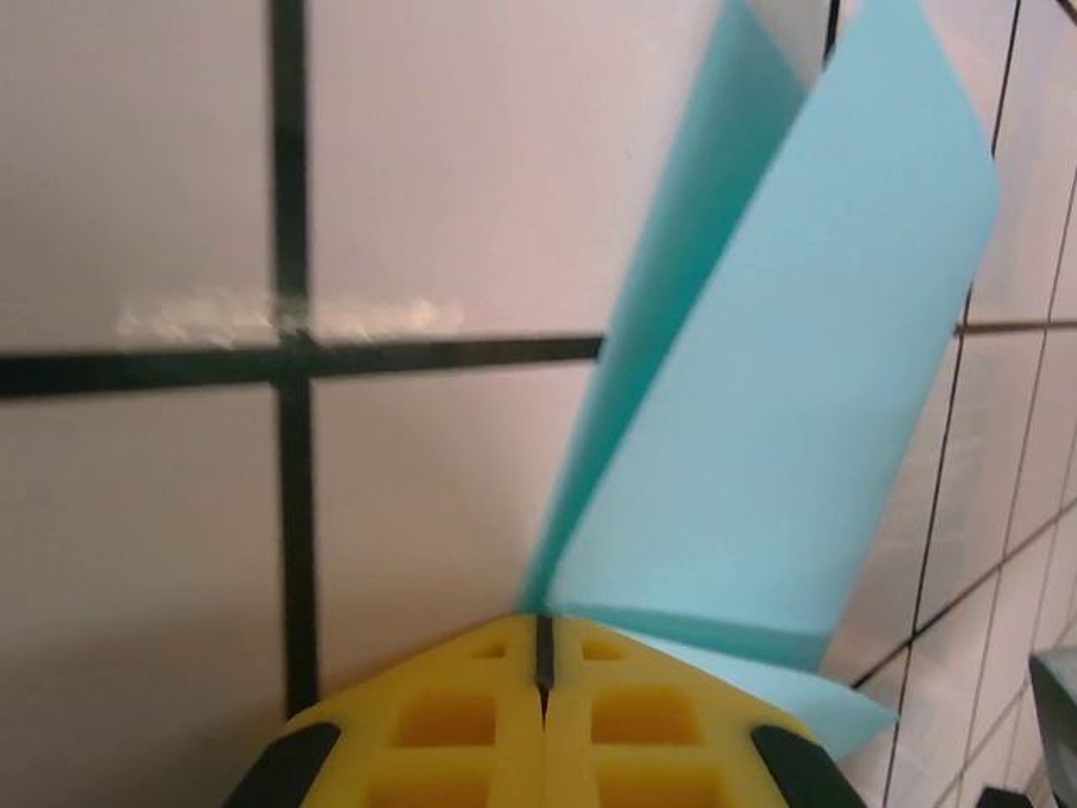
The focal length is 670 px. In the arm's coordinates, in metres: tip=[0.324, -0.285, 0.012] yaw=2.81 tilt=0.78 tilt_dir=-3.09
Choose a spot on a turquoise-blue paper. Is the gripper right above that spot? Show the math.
Turquoise-blue paper: pixel (813, 243)
Going straight down, the gripper lands at: (531, 641)
Error right in the image: about 0.066 m
Error up in the image: about 0.058 m
Image right, in the arm's axes = (cos(yaw), sin(yaw)) = (cos(2.81), sin(2.81)) = (-0.946, 0.326)
Image up, in the arm's axes = (-sin(yaw), cos(yaw)) = (-0.326, -0.946)
Move = error right * image right + error up * image up = 0.066 * (-0.946, 0.326) + 0.058 * (-0.326, -0.946) = (-0.081, -0.033) m
New position = tip + move = (0.324, -0.285) + (-0.081, -0.033) = (0.243, -0.318) m
Distance to move = sqrt((-0.081)^2 + (-0.033)^2) = 0.087 m
Lined up (within 0.02 m)? 0.087 >= 0.02, so no
